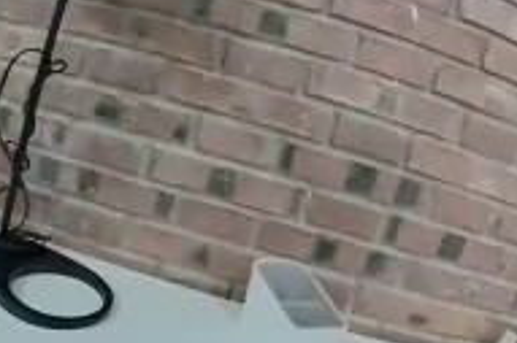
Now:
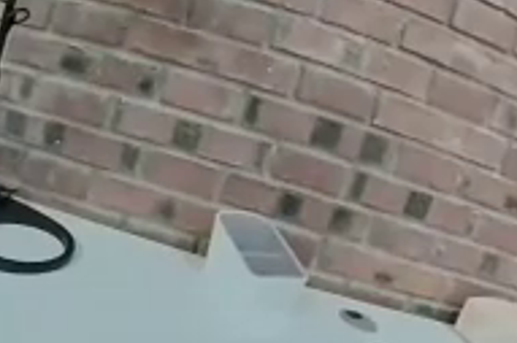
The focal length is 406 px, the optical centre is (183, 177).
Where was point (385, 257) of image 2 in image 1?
[419, 299]
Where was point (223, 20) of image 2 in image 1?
[257, 67]
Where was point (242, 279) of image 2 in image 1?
[284, 330]
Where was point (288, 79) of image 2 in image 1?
[322, 125]
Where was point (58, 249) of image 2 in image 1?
[97, 302]
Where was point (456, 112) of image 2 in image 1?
[487, 153]
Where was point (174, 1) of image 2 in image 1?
[208, 48]
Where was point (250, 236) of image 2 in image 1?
[288, 284]
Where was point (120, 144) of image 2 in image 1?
[155, 191]
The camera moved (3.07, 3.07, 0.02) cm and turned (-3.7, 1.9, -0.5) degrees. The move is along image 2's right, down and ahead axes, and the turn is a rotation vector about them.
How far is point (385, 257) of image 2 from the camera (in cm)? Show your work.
Match in image 1: (419, 299)
Lens distortion: too large to triangulate
Estimated depth ≈ 59.0 cm
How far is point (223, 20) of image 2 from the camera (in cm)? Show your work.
Match in image 1: (257, 67)
Lens distortion: too large to triangulate
Estimated depth ≈ 53.3 cm
